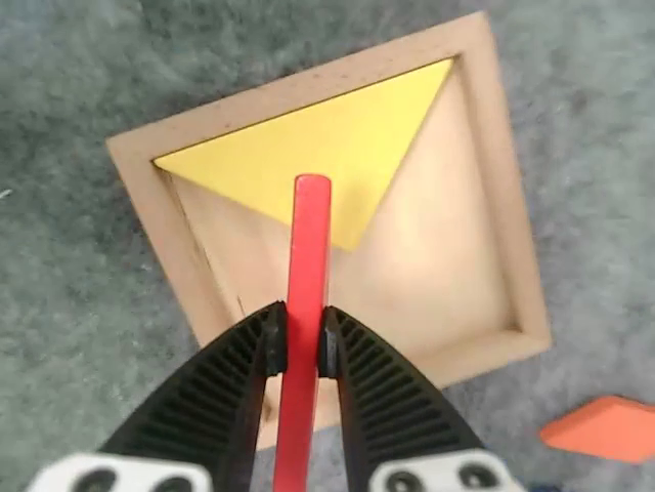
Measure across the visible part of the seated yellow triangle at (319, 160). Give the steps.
Actual span ≈ 4.8 cm
Endpoints: (302, 108), (350, 250)
Apparent span = √((350 − 302)² + (250 − 108)²) = 150 px
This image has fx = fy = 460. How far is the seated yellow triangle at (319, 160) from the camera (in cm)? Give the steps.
Depth = focal length × actual span ÷ apparent span = 460 × 4.8 ÷ 150 = 14.7 cm
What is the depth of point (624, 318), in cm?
18.7
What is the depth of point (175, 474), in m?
0.071
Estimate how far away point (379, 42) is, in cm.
14.7
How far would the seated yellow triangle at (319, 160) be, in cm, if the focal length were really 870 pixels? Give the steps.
Depth = focal length × actual span ÷ apparent span = 870 × 4.8 ÷ 150 = 27.8 cm
